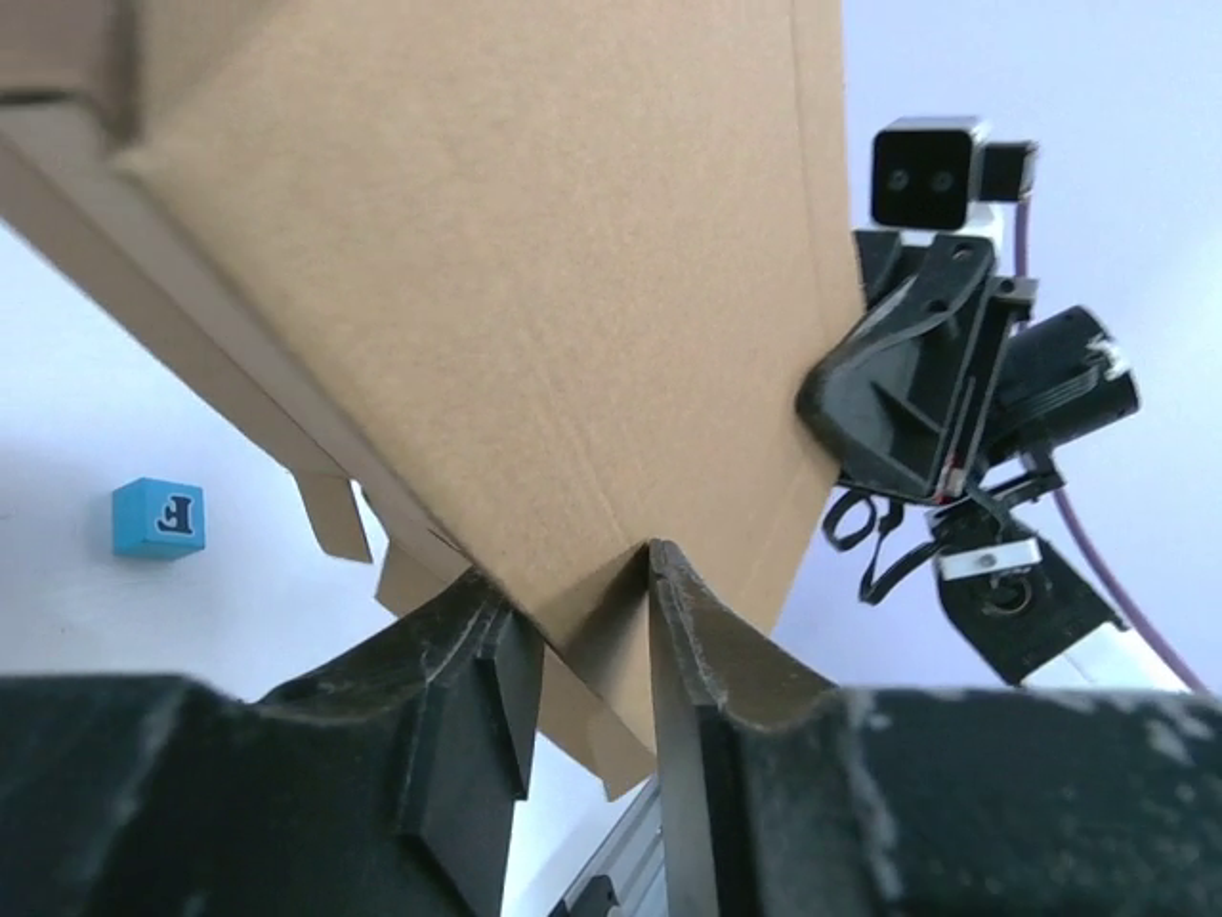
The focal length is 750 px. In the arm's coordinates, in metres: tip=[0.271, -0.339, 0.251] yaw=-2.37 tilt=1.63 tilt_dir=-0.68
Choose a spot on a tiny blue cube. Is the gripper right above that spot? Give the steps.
Tiny blue cube: at (155, 514)
Spot straight below the gripper: (596, 547)
Gap right in the image ≈ 0.012 m (as if seen from straight overhead; perspective puts the point's pixel left of the landing spot)
Gap up in the image ≈ 0.110 m
Image right, in the arm's axes = (cos(yaw), sin(yaw)) = (cos(-2.37), sin(-2.37)) = (-0.717, -0.697)
Image up, in the arm's axes = (-sin(yaw), cos(yaw)) = (0.697, -0.717)
Move = gap right × image right + gap up × image up = 0.012 × (-0.717, -0.697) + 0.110 × (0.697, -0.717) = (0.068, -0.087) m
Target = tip + move = (0.271, -0.339) + (0.068, -0.087) = (0.339, -0.426) m
Distance to move = √(0.068² + (-0.087)²) = 0.110 m
Lined up (within 0.02 m)? 0.110 ≥ 0.02, so no
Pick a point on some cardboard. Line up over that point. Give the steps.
Cardboard: at (506, 266)
Spot straight below the gripper: (596, 547)
Gap right in the image ≈ -0.059 m
Gap up in the image ≈ 0.001 m
Image right, in the arm's axes = (cos(yaw), sin(yaw)) = (cos(-2.37), sin(-2.37)) = (-0.717, -0.697)
Image up, in the arm's axes = (-sin(yaw), cos(yaw)) = (0.697, -0.717)
Move = gap right × image right + gap up × image up = -0.059 × (-0.717, -0.697) + 0.001 × (0.697, -0.717) = (0.043, 0.040) m
Target = tip + move = (0.271, -0.339) + (0.043, 0.040) = (0.314, -0.299) m
Distance to move = √(0.043² + 0.040²) = 0.059 m
Lined up before moving (within 0.02 m)? 0.059 ≥ 0.02, so no
